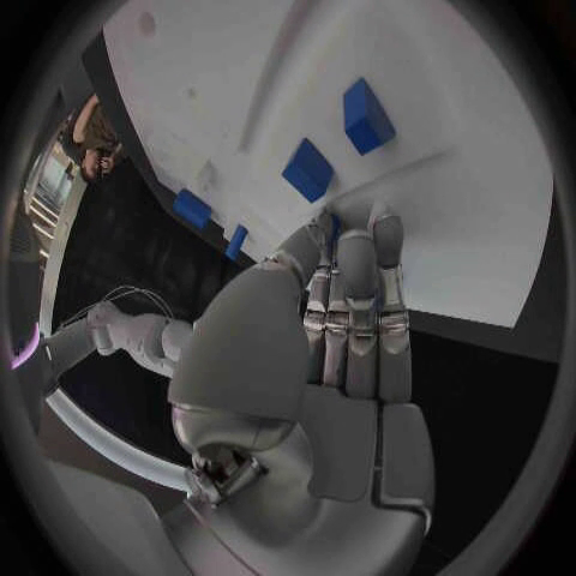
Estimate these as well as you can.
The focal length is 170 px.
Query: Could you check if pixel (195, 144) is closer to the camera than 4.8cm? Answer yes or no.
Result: No.
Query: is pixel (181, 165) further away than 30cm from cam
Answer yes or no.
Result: No.
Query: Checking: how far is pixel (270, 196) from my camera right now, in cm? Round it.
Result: Depth: 14cm.
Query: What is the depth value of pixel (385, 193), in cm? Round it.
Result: That's 8cm.
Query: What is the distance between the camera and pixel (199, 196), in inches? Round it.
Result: I'd say 9in.
